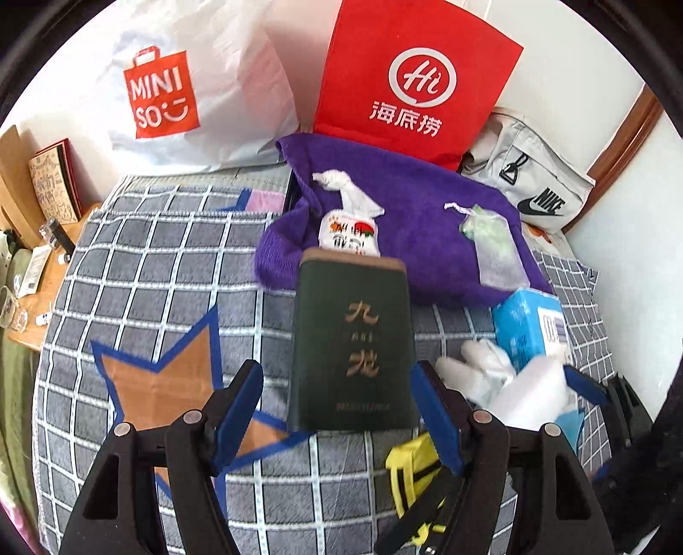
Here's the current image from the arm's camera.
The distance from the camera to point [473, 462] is six centimetres.
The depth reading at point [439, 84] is twenty-two centimetres.
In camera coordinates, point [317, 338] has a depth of fifteen centimetres.
